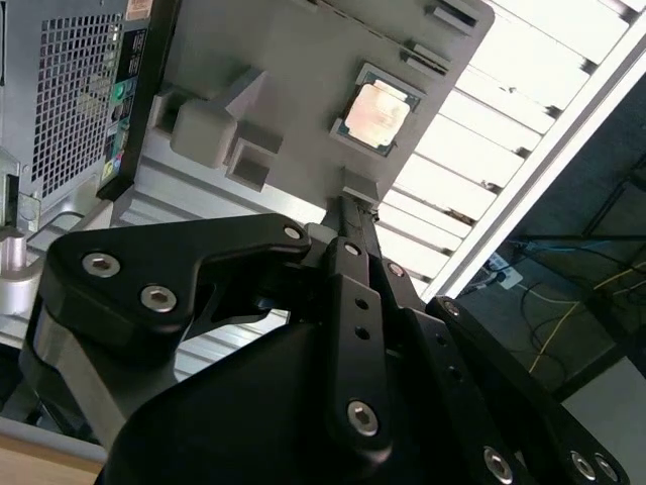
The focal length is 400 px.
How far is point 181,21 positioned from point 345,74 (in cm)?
13.4

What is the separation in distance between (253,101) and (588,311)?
164.0 centimetres

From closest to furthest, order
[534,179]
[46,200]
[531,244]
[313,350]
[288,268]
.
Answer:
[313,350] → [288,268] → [46,200] → [534,179] → [531,244]

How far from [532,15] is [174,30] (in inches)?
10.86

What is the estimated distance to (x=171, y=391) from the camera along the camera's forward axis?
6.1 cm

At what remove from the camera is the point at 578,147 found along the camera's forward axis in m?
0.35

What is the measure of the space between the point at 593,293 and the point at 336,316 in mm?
1680

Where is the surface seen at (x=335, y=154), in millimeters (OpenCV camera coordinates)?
(13, -77, 357)

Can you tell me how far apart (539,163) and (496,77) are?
0.09 metres

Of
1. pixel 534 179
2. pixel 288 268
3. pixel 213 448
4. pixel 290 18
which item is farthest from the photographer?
pixel 534 179

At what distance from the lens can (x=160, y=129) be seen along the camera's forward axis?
1.030 feet

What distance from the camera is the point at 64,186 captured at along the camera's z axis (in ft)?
0.89

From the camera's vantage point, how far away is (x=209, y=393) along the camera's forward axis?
0.206 ft

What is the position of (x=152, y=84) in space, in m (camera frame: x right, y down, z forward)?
(-0.137, -0.127, 0.323)

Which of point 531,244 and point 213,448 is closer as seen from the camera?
point 213,448

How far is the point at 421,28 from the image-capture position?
302mm

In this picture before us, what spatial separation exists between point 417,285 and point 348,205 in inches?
11.67

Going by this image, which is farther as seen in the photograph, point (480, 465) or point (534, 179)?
point (534, 179)

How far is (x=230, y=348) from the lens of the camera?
1.631ft

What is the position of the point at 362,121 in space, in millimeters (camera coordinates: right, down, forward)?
(34, -97, 327)

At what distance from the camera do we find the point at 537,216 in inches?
51.12

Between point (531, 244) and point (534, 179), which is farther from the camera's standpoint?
point (531, 244)

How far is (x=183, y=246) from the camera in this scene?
0.286 feet
